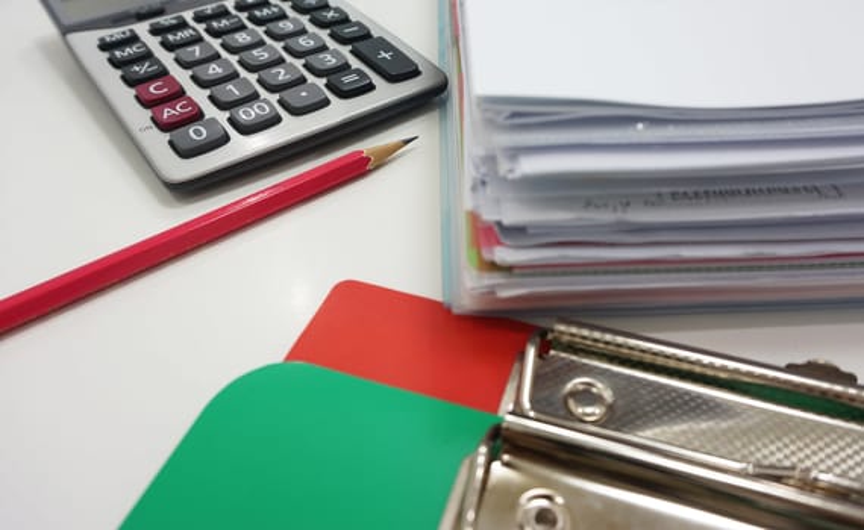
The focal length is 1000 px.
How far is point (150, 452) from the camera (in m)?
0.253
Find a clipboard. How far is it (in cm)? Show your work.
Pixel: (413, 344)
Endpoints: (309, 323), (513, 365)
Size in the image = √((513 − 309)² + (365 − 323)²) = 208 px
Physical size ≈ 5.7 cm
Depth = focal length × physical size ÷ size in the image = 1000 × 5.7 ÷ 208 = 27.4 cm
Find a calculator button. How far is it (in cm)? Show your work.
Pixel: (385, 59)
Endpoints: (353, 44), (417, 74)
Size in the image = √((417 − 353)² + (74 − 44)²) = 71 px
Physical size ≈ 2.4 cm
Depth = focal length × physical size ÷ size in the image = 1000 × 2.4 ÷ 71 = 33.8 cm
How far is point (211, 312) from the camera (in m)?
0.283
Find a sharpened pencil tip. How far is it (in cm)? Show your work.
Pixel: (385, 152)
Endpoints: (369, 159), (417, 137)
Size in the image = √((417 − 369)² + (159 − 137)²) = 53 px
Physical size ≈ 1.7 cm
Depth = focal length × physical size ÷ size in the image = 1000 × 1.7 ÷ 53 = 32.1 cm
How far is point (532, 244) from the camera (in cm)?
26.2
